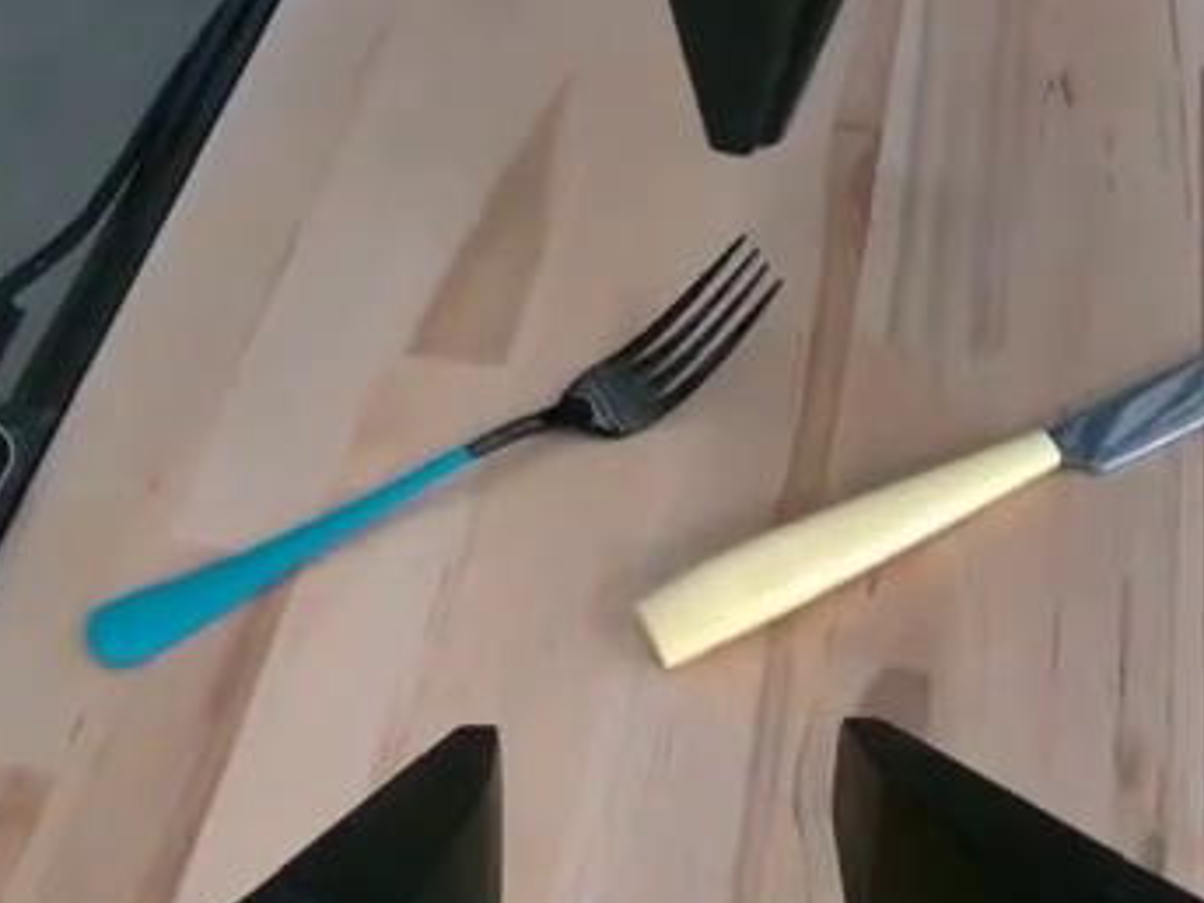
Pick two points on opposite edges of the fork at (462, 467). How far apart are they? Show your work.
True size ≈ 21.0 cm
Edge pixels: (115, 667), (780, 284)
Apparent size = √((780 - 115)² + (667 - 284)²) = 767 px
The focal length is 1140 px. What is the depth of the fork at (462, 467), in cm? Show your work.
Distance = focal length · true size / apparent size = 1140 · 21.0 / 767 = 31.2 cm
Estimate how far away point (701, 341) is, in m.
0.316
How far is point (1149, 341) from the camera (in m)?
0.295
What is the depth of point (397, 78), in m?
0.397
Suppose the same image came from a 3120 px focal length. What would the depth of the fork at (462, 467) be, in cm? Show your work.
Distance = focal length · true size / apparent size = 3120 · 21.0 / 767 = 85.4 cm
